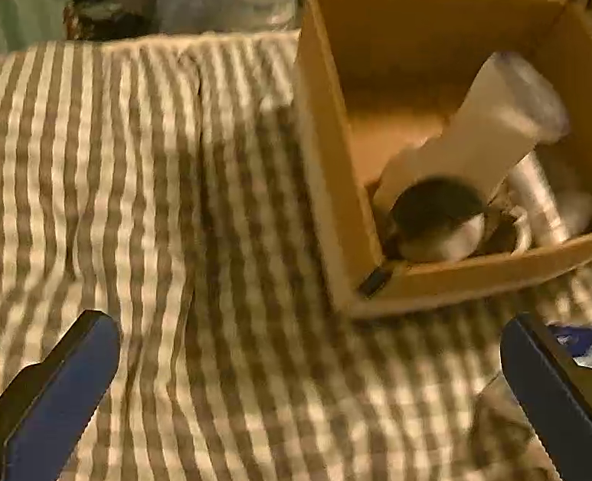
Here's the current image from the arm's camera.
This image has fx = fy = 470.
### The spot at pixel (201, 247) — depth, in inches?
From where the picture was taken, the spot at pixel (201, 247) is about 12 in away.

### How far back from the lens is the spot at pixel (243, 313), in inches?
From the viewpoint of this photo, the spot at pixel (243, 313) is 11 in away.

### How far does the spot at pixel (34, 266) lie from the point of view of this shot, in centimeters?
The spot at pixel (34, 266) lies at roughly 25 cm from the camera.

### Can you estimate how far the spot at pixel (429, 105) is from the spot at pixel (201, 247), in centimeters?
As the crow flies, the spot at pixel (201, 247) to the spot at pixel (429, 105) is 21 cm.

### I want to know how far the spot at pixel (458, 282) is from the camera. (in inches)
Relative to the camera, the spot at pixel (458, 282) sits at a depth of 9 in.

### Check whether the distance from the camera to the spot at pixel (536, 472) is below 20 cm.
No

